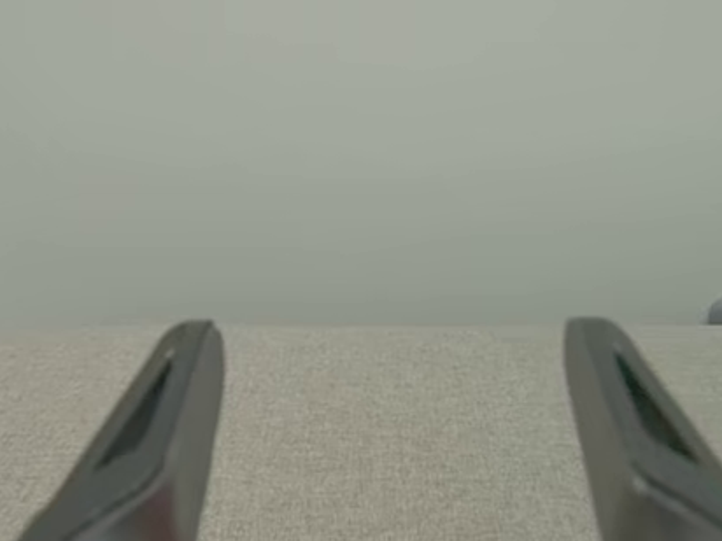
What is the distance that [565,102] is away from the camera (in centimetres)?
67.4

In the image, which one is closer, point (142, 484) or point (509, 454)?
point (142, 484)

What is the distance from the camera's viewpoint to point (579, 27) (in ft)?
2.126

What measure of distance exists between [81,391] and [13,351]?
2.76 inches

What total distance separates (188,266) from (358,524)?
0.475 meters

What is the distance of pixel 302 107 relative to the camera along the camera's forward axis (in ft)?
2.248

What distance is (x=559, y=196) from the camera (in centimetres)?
71.0

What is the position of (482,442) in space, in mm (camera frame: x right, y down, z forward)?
(51, 72, 354)

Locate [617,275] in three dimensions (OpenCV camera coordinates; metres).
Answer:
(0.225, 0.006, 0.741)

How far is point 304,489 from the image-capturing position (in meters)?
0.330

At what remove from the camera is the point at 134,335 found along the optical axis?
47.1cm

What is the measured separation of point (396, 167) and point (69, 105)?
263 mm

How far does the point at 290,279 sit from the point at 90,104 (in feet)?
0.705

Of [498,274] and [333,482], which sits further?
[498,274]

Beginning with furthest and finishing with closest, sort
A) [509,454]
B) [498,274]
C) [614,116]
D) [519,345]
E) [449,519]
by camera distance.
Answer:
[498,274] → [614,116] → [519,345] → [509,454] → [449,519]

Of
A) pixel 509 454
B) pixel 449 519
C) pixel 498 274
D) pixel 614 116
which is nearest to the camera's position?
pixel 449 519

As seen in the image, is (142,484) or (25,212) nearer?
(142,484)

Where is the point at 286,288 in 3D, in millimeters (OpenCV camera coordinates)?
(-64, 17, 758)

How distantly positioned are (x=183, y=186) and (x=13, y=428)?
363 millimetres

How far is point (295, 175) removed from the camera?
0.711 meters

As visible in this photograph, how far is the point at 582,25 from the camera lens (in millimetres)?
648

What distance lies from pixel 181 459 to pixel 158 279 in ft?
2.269

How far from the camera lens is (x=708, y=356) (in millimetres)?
423
